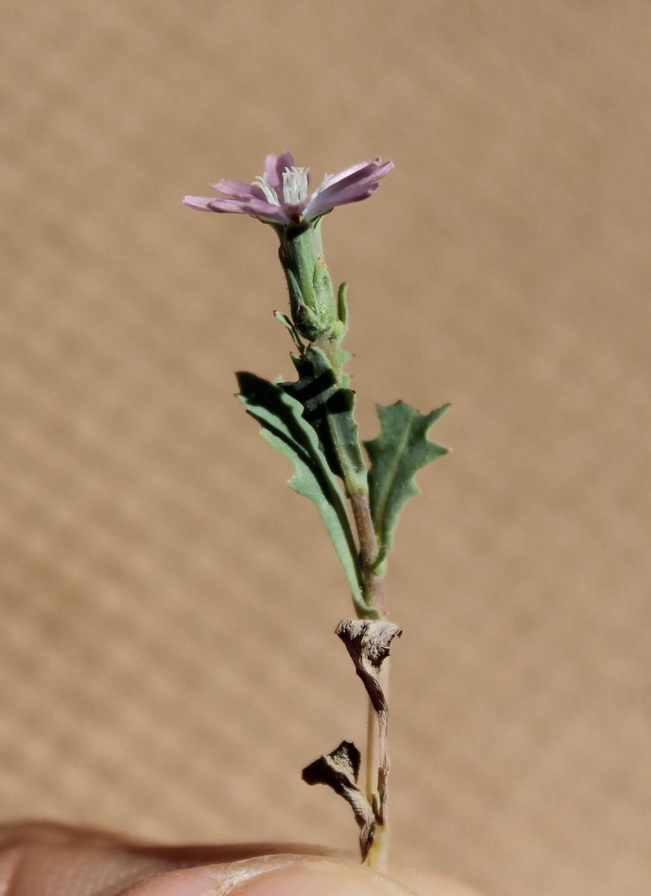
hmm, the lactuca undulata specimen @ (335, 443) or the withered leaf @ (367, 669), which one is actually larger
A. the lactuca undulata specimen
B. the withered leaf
A
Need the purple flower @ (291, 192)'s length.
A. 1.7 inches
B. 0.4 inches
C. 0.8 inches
C
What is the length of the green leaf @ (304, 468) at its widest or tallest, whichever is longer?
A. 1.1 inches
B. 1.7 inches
A
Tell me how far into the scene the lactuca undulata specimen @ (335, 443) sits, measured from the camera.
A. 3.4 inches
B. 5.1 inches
B
